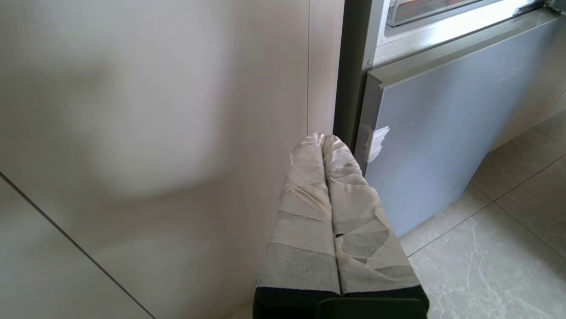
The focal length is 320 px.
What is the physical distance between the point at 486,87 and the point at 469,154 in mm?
311

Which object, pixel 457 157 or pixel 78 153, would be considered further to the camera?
pixel 457 157

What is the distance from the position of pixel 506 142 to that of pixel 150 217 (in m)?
1.55

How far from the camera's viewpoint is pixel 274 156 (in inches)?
26.16

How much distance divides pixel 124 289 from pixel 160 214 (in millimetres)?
237

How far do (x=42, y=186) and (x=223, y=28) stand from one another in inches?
13.28

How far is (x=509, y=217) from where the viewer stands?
126.6 cm

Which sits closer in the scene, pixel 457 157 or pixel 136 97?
pixel 136 97

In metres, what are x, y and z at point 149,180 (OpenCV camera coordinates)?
(-0.227, 0.035, 0.546)

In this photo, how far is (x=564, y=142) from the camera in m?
1.53

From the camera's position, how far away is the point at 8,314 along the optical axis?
58.5 cm

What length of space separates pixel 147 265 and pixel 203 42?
500 millimetres

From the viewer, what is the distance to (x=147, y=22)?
0.38 metres

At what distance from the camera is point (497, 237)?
3.968ft

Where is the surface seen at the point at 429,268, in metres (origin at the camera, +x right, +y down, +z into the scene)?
(0.530, 0.396, 1.139)

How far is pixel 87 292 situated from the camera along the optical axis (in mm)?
654

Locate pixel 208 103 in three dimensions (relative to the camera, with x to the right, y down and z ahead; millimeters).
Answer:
(-117, -87, 503)

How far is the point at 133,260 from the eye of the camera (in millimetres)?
658

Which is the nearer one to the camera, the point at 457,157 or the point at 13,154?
the point at 13,154

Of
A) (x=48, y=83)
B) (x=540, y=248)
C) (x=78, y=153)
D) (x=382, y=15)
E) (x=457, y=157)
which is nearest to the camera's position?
(x=48, y=83)

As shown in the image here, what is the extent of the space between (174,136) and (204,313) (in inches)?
27.64

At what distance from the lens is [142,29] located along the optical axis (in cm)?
38.7

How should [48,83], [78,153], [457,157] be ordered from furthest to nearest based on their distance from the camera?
[457,157] → [78,153] → [48,83]
